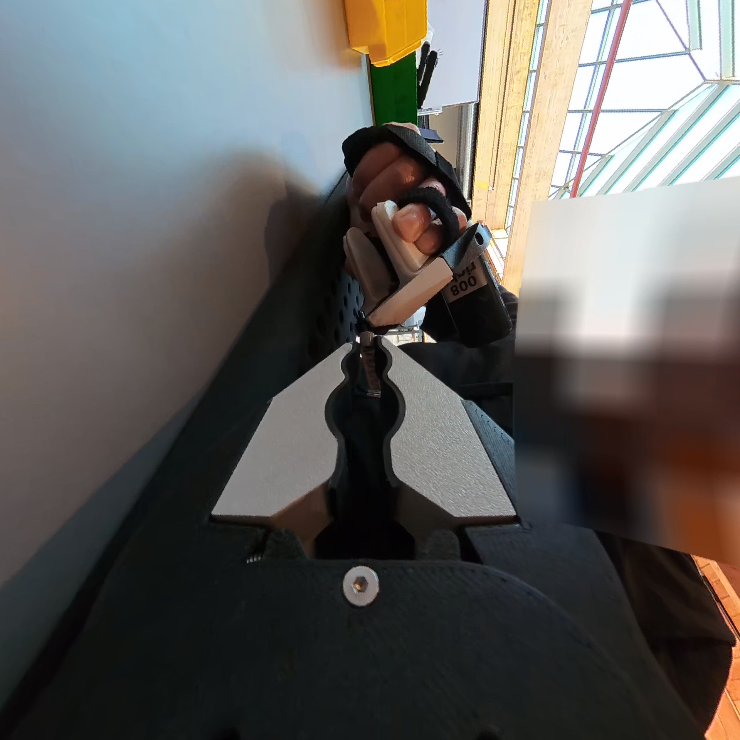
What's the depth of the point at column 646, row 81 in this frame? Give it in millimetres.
Estimated at 4921 millimetres.
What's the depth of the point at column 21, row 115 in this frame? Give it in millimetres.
Estimated at 61 millimetres.
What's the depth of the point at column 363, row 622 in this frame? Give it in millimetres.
Estimated at 46 millimetres.
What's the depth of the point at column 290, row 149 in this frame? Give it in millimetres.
Estimated at 199 millimetres.
